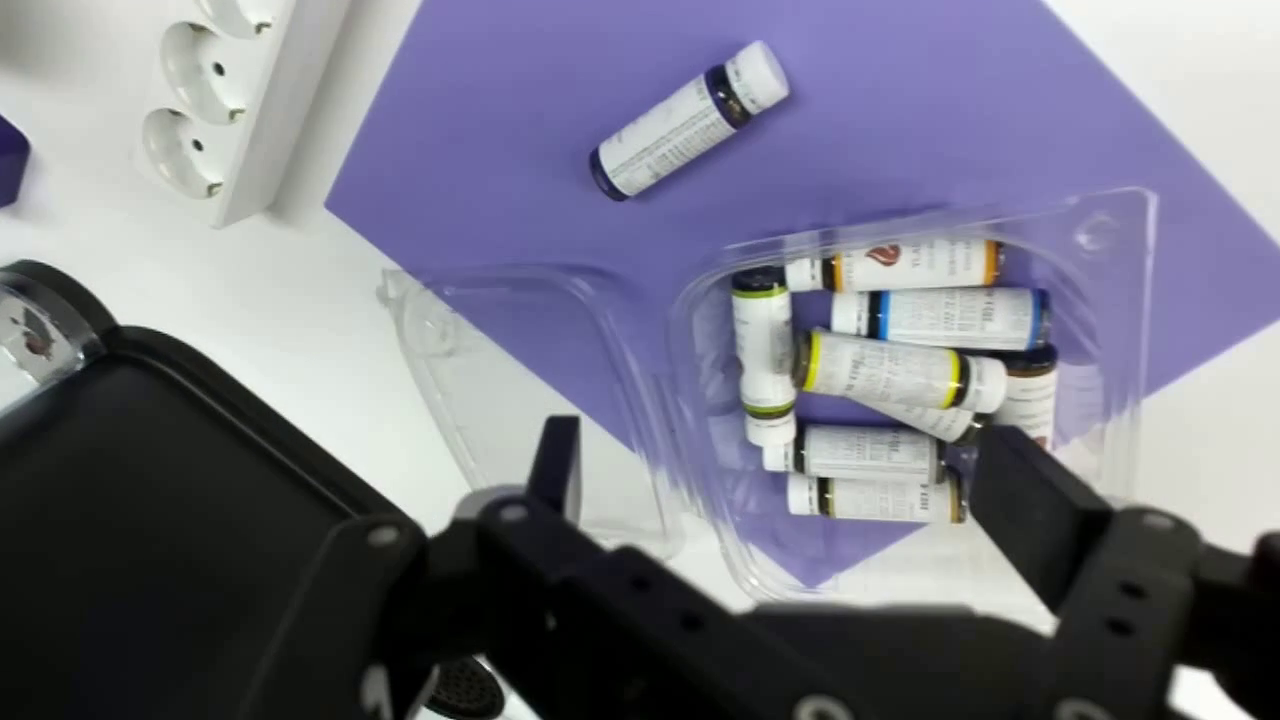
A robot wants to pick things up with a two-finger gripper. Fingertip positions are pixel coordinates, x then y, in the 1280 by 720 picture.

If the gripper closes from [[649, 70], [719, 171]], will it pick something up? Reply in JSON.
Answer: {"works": true}

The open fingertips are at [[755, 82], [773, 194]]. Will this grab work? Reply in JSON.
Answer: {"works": false, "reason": "finger_hits_object"}

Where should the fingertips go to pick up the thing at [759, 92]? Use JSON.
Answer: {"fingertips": [[656, 66], [720, 169]]}

